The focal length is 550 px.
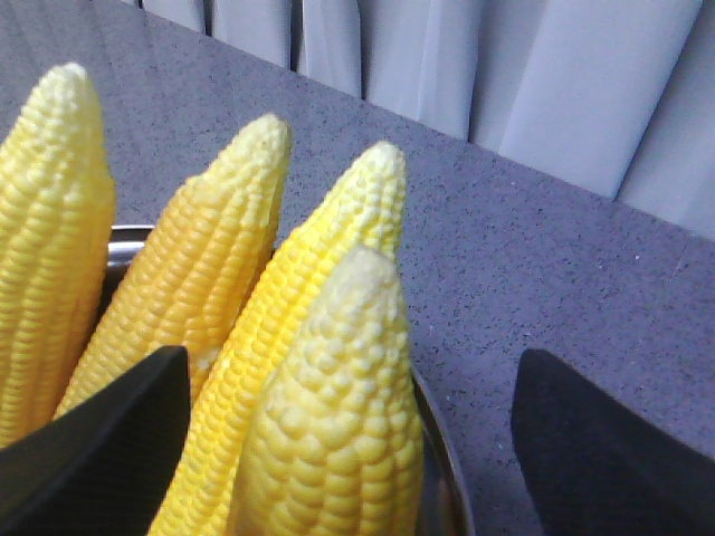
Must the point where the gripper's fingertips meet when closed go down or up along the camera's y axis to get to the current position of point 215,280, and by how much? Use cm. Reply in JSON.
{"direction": "up", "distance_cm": 2.1}

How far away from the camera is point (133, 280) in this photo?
0.585 feet

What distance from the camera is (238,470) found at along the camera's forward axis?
4.91 inches

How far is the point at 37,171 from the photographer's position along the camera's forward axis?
157 millimetres

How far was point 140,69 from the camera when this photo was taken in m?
0.577

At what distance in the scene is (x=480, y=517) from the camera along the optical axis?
279 mm

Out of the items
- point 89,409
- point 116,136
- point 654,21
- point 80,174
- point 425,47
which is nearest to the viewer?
point 89,409

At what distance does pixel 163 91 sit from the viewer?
549 mm

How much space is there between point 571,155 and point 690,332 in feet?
0.514

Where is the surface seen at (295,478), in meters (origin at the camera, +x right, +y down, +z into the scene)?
(-0.012, 0.044, 0.107)

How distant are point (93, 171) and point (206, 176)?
3.3 centimetres

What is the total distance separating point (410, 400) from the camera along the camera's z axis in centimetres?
11.4

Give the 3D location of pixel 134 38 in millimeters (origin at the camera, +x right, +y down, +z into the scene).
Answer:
(-248, -238, 623)

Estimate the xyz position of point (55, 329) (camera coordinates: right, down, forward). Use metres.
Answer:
(-0.096, 0.025, 0.178)

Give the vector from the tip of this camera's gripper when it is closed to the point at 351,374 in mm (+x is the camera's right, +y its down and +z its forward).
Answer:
(-1, -7, -15)

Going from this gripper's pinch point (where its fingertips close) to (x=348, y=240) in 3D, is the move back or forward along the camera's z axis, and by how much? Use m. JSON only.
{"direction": "forward", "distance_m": 0.035}

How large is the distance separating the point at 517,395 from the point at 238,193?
10.6cm

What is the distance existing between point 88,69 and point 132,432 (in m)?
0.584

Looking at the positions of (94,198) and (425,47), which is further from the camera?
(425,47)

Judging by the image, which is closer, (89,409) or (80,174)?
(89,409)

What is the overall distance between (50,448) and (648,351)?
0.353 metres

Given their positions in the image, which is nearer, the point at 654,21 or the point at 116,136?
the point at 654,21

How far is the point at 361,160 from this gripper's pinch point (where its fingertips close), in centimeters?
7.0

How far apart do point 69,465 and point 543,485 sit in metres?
0.081

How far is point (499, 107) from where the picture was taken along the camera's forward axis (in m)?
0.460

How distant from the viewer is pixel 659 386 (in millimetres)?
331

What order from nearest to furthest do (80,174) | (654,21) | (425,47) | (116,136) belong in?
(80,174)
(654,21)
(425,47)
(116,136)
